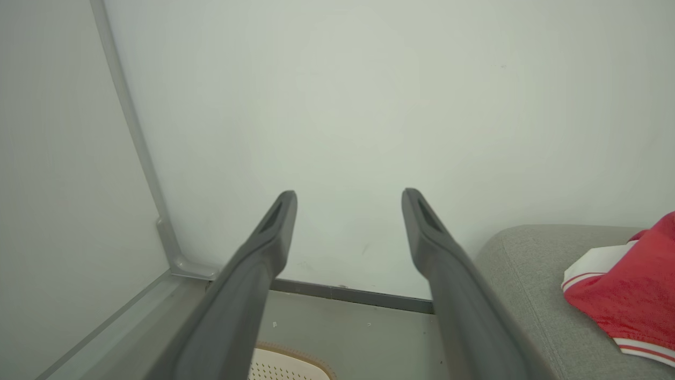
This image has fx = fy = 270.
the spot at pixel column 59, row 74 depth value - 20.1 inches
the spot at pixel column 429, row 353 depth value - 24.6 inches
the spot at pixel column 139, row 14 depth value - 21.9 inches
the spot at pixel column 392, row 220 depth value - 24.4 inches
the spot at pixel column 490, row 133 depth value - 19.2 inches
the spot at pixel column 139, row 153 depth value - 27.6 inches
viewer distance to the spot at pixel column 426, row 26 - 17.5 inches
